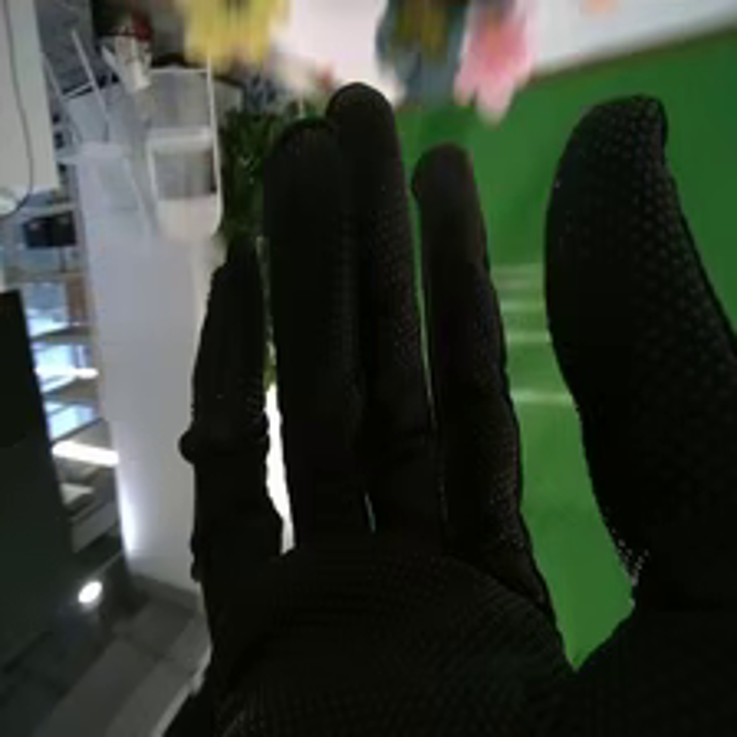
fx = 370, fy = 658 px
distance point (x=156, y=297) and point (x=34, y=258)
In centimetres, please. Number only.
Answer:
203
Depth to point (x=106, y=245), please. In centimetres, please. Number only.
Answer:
277
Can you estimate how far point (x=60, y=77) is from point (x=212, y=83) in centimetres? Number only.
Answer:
111
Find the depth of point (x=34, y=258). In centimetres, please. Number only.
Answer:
367
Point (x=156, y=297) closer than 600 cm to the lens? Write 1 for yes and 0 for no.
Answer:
1
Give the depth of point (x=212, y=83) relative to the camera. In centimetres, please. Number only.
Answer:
246
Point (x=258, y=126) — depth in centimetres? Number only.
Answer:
260
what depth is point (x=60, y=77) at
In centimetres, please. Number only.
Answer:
257
